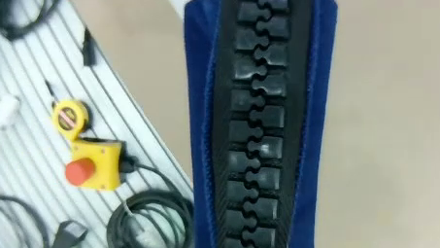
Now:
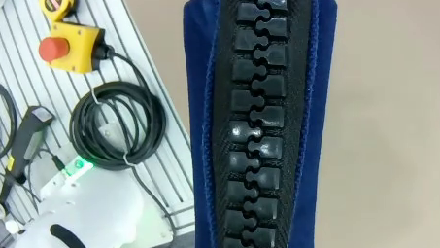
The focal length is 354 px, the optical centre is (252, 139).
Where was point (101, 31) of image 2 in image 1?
[123, 144]
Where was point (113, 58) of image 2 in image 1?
[139, 170]
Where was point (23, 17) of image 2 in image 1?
[37, 134]
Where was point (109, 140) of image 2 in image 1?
[149, 247]
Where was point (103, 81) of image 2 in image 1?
[133, 192]
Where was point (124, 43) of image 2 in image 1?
[149, 153]
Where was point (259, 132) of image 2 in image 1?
moved
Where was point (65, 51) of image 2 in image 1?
[92, 171]
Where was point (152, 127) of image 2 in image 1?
[191, 231]
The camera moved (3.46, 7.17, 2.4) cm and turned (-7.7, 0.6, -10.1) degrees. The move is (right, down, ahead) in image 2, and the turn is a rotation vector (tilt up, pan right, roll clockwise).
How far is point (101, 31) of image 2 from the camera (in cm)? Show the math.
Match in image 1: (123, 144)
Lens distortion: too large to triangulate
Estimated depth ≈ 51.2 cm
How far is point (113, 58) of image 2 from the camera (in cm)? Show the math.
Match in image 1: (139, 170)
Lens distortion: too large to triangulate
Estimated depth ≈ 53.8 cm
